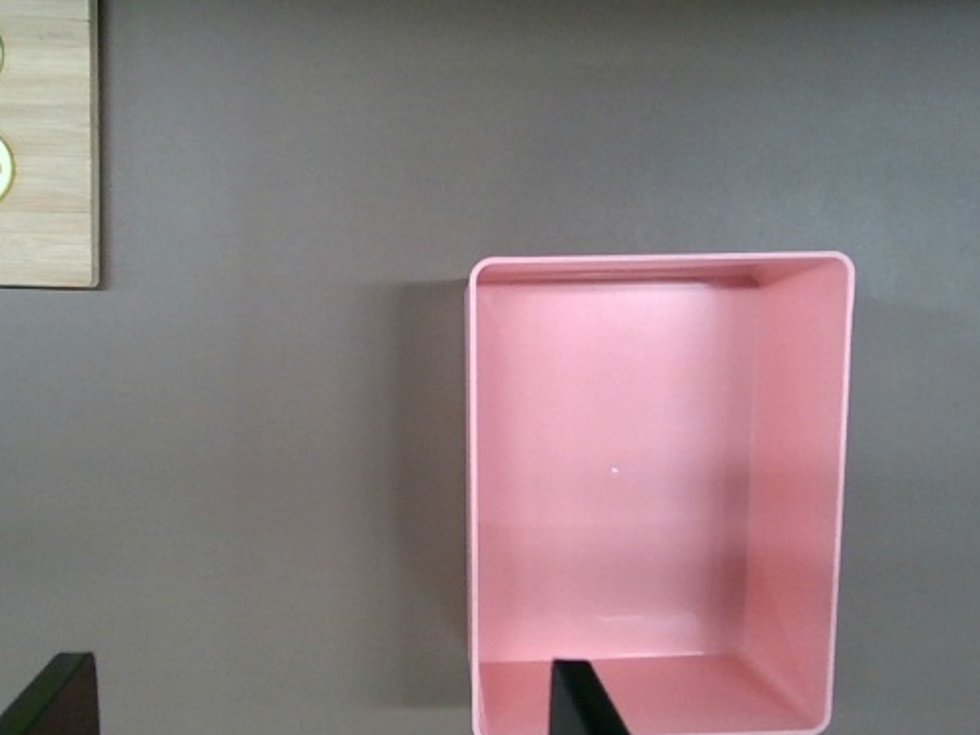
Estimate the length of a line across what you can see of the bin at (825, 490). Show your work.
Real span ≈ 25.1 cm
Edges: (469, 499), (841, 499)
Span in the image = 841 - 469 = 372 px
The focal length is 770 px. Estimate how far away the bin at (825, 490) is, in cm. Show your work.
Depth = focal length · real span / span in the image = 770 · 25.1 / 372 = 52.0 cm
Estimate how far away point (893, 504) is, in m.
0.60
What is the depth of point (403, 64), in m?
0.56
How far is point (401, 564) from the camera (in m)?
0.60
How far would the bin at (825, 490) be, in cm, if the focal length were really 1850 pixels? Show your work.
Depth = focal length · real span / span in the image = 1850 · 25.1 / 372 = 124.8 cm
